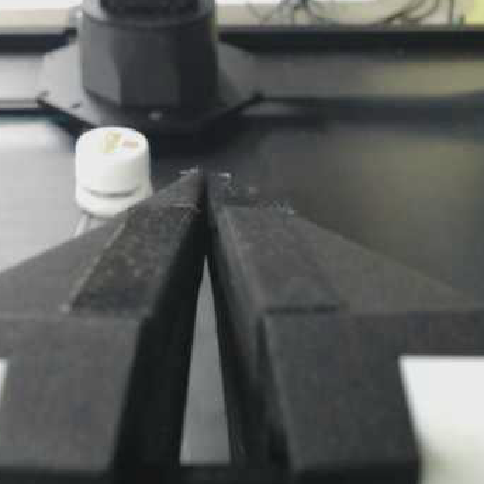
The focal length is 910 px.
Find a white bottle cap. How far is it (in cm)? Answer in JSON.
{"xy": [111, 154], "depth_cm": 37.9}
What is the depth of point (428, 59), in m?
0.900
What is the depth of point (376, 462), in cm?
7.7
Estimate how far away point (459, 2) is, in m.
1.133
